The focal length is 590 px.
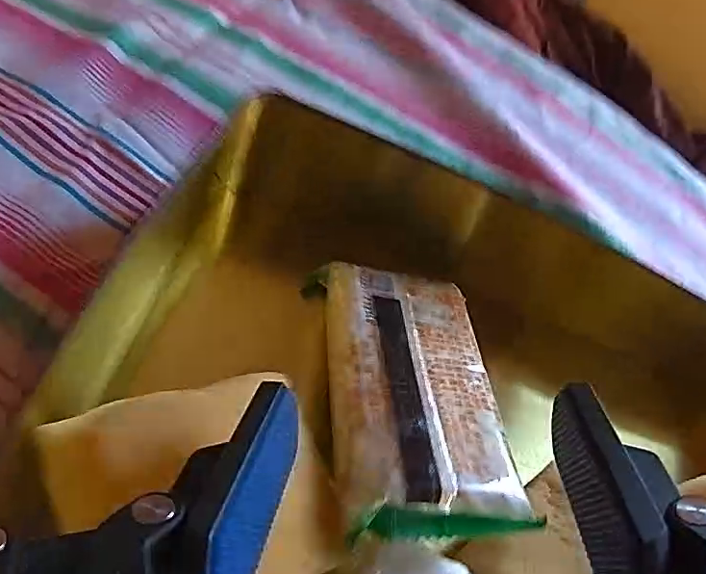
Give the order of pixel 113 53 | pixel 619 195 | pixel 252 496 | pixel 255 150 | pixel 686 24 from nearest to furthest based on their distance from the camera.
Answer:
pixel 252 496, pixel 255 150, pixel 113 53, pixel 619 195, pixel 686 24

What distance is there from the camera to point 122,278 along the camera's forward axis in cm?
14.8

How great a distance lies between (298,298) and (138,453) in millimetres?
100

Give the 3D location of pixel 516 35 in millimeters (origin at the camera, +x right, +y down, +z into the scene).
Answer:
(122, -192, 409)

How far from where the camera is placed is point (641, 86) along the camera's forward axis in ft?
1.455

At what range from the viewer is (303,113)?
0.197 m

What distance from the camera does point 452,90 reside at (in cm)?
30.6

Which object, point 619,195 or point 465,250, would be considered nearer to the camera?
point 465,250

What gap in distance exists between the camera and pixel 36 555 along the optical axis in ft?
0.242

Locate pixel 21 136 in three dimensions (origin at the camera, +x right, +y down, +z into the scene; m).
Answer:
(-0.136, -0.057, 0.206)

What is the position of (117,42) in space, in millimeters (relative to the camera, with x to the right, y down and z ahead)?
(-116, -113, 250)

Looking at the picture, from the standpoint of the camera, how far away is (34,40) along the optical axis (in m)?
0.233

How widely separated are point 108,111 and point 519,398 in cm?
20.6

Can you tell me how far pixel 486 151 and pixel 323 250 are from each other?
11.4cm

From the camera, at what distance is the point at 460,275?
0.236 metres

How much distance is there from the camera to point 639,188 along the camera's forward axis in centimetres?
33.7

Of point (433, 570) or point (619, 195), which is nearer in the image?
point (433, 570)

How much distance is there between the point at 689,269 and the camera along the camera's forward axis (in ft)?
1.021

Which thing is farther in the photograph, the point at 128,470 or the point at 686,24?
the point at 686,24

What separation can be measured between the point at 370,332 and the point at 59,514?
10.9 cm

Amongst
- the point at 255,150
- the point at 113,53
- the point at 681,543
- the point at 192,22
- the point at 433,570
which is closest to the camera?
the point at 681,543

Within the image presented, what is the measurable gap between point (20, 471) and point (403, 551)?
9.7 cm

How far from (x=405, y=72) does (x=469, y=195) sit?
0.131 metres
